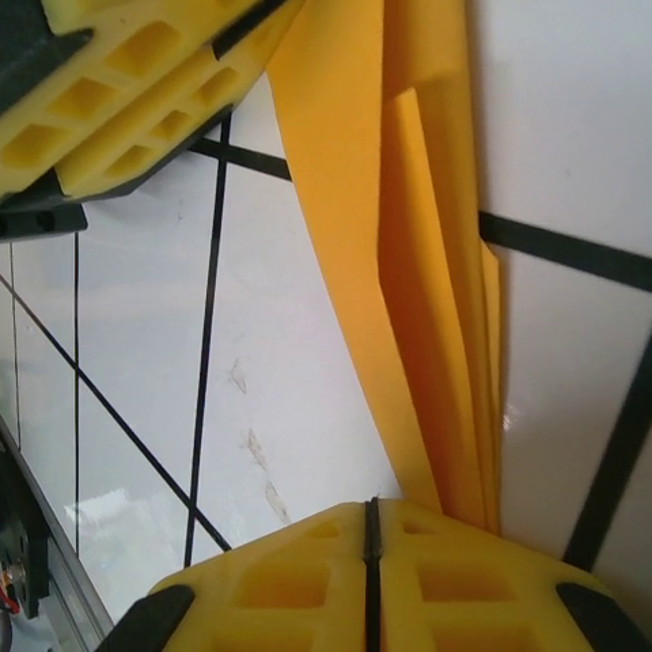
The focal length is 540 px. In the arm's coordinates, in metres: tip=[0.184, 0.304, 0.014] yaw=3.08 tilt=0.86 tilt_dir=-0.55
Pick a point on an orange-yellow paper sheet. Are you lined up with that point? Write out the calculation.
Orange-yellow paper sheet: at (367, 75)
Going straight down, the gripper lands at: (396, 519)
Gap right in the image ≈ 0.002 m
Gap up in the image ≈ 0.074 m
Image right, in the arm's axes = (cos(yaw), sin(yaw)) = (cos(3.08), sin(3.08)) = (-0.998, 0.062)
Image up, in the arm's axes = (-sin(yaw), cos(yaw)) = (-0.062, -0.998)
Move = gap right × image right + gap up × image up = 0.002 × (-0.998, 0.062) + 0.074 × (-0.062, -0.998) = (-0.007, -0.074) m
Goal = tip + move = (0.184, 0.304) + (-0.007, -0.074) = (0.177, 0.230) m
Distance to move = √((-0.007)² + (-0.074)²) = 0.074 m
Lined up (within 0.02 m)? 0.074 ≥ 0.02, so no
